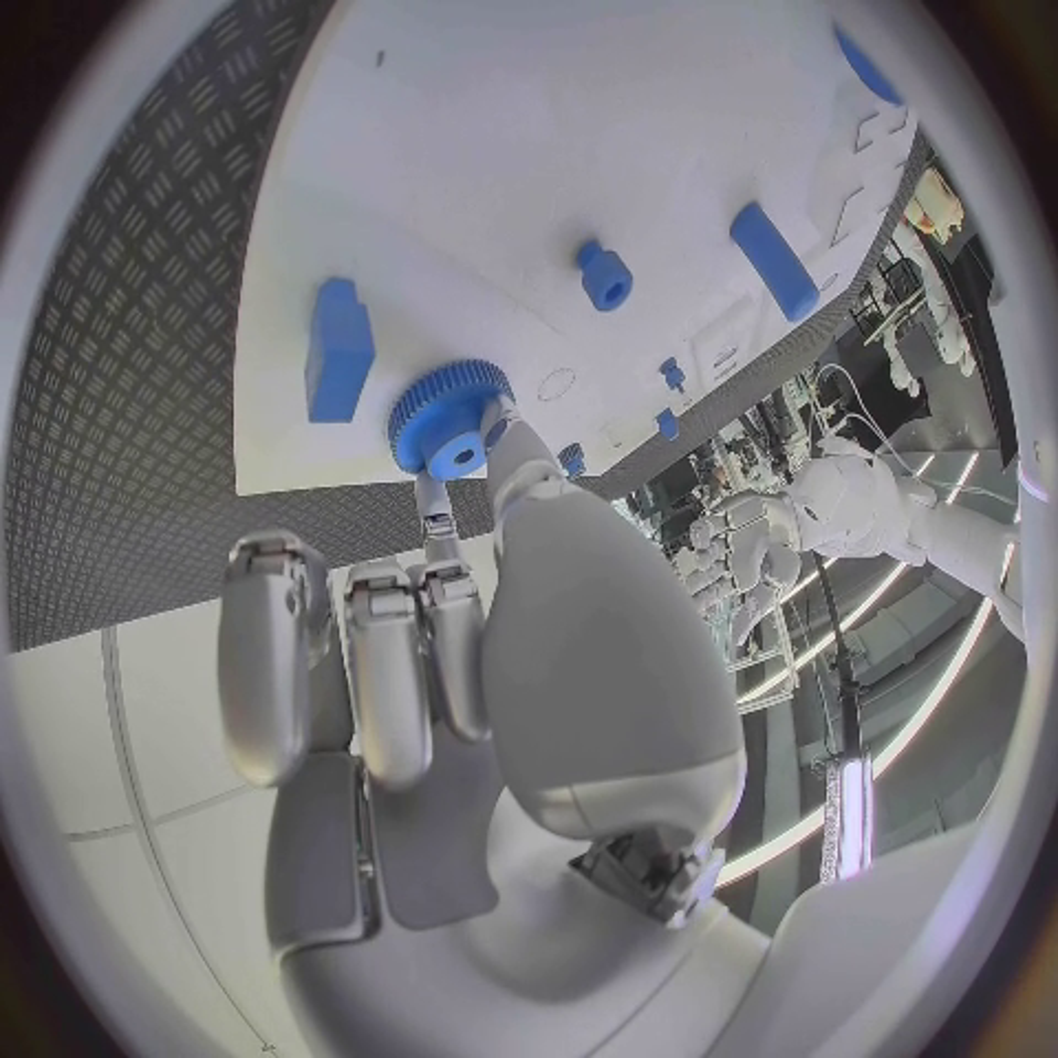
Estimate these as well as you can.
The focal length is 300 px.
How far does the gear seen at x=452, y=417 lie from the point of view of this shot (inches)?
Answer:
4.5 in
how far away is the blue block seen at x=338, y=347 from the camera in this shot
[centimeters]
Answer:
5.3 cm
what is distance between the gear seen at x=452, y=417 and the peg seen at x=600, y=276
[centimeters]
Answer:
7.0 cm
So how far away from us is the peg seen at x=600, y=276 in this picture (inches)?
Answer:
2.7 in
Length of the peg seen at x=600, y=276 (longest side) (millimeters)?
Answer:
19 mm
